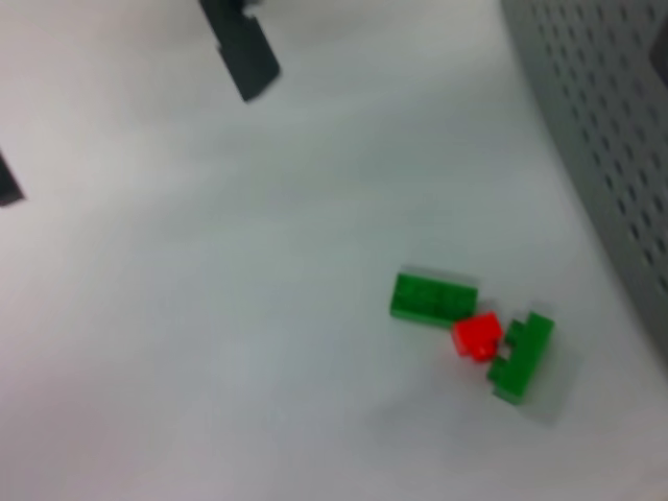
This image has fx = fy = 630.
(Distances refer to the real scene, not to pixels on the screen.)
distance from the spot at 621,335 to the spot at 458,405: 67 mm.
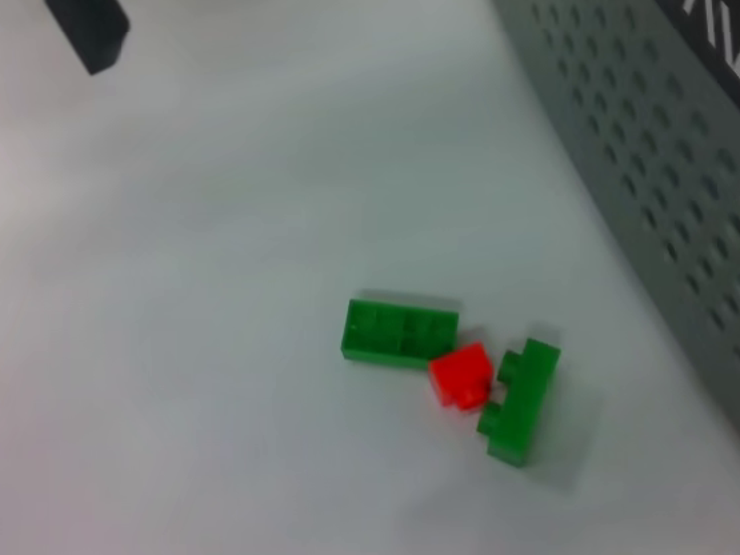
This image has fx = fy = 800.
distance from the spot at 648,159 to the spot at 410,16: 126 mm.
